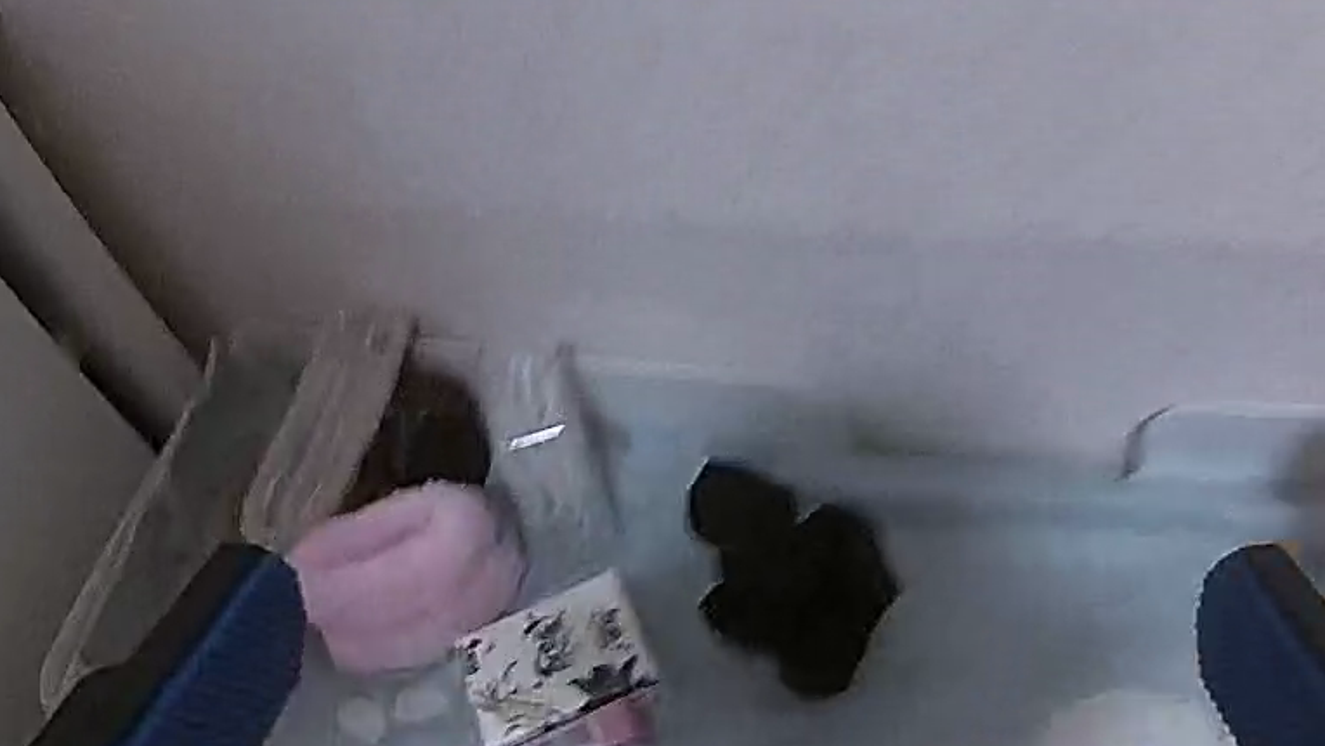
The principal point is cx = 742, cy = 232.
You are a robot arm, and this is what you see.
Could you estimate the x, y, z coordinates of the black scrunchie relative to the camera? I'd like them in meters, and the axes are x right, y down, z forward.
[0.014, 0.104, 0.328]
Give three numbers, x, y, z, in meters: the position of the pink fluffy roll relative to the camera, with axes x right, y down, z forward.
[-0.114, 0.115, 0.348]
